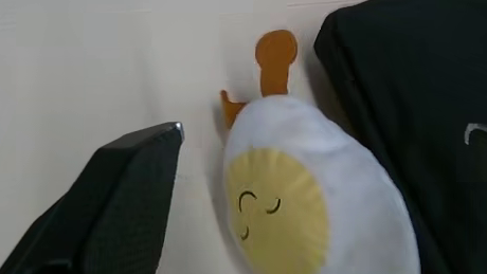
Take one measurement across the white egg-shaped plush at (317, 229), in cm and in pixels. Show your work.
Actual span ~ 5.9 cm
Edges: (247, 264), (397, 191)
Span in pixels = sqrt((397 - 247)**2 + (264 - 191)**2) = 167 px
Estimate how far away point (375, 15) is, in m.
0.23
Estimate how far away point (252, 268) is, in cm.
14.8
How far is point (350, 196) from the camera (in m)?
0.14
